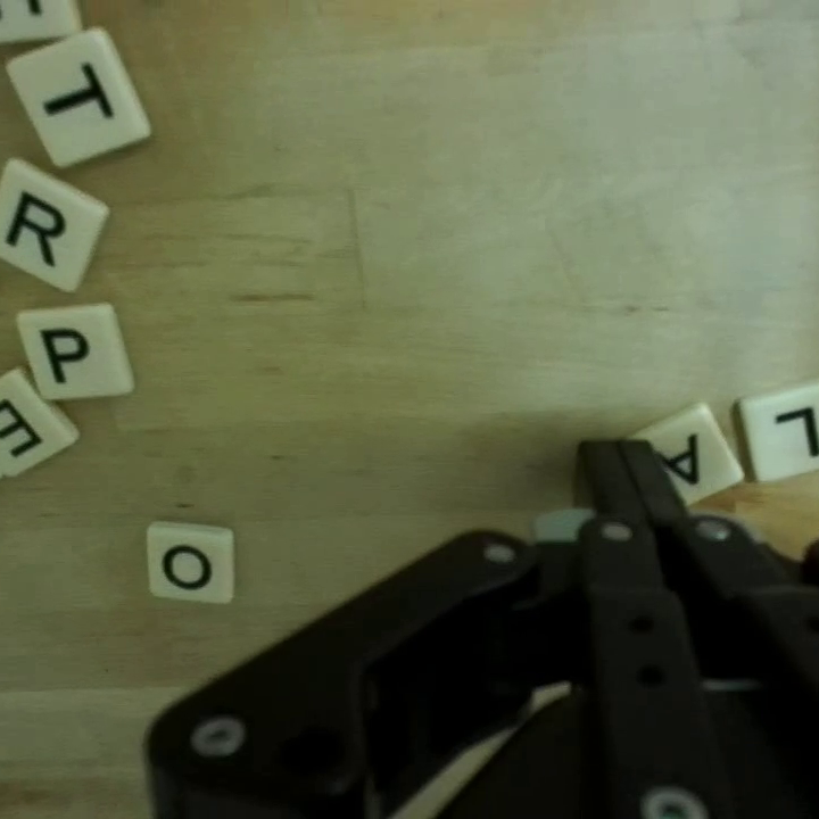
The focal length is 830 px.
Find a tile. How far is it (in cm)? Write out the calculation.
Pixel: (72, 81)
Opposite edges: (31, 118), (130, 78)
Span in the image = sqrt((130 - 31)^2 + (118 - 78)^2) = 107 px
Actual span: about 1.9 cm
Depth = focal length * actual span / span in the image = 830 * 1.9 / 107 = 14.7 cm
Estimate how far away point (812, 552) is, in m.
0.12
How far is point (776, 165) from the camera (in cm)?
14.9
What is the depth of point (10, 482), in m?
0.18
